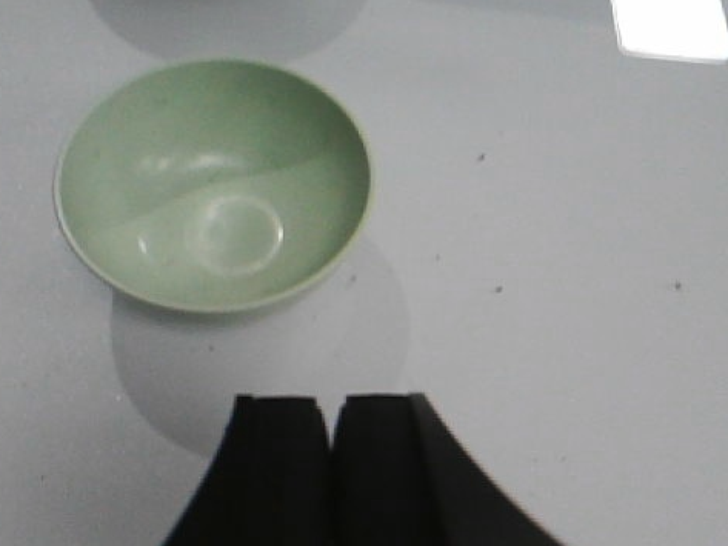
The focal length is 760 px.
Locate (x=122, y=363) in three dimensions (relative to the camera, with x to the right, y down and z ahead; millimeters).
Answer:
(-108, 41, 335)

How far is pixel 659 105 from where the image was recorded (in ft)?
1.448

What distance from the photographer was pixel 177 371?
337 mm

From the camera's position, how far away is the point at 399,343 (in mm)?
355

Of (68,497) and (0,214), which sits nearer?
(68,497)

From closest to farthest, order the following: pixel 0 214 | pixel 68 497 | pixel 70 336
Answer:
pixel 68 497 → pixel 70 336 → pixel 0 214

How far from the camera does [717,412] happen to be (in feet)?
1.169

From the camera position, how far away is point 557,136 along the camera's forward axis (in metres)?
0.423

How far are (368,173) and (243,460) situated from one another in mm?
247

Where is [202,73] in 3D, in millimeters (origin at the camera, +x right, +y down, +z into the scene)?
(-78, -97, 360)

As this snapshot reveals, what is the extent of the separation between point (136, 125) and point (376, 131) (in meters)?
0.128

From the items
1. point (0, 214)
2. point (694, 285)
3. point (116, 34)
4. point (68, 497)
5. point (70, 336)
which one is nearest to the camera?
point (68, 497)

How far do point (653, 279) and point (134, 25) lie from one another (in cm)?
31.5

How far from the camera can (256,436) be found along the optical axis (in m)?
0.101

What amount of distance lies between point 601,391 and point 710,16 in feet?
0.882

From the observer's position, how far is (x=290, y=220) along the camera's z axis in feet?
1.247

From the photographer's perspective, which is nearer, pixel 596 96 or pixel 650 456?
pixel 650 456

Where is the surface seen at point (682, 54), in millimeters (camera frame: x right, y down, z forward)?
(189, -130, 463)

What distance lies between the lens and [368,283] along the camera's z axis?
1.207ft

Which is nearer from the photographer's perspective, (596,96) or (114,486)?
(114,486)

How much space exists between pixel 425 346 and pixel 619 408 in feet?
0.294

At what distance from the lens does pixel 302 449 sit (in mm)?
99

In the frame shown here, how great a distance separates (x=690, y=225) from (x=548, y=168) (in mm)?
76
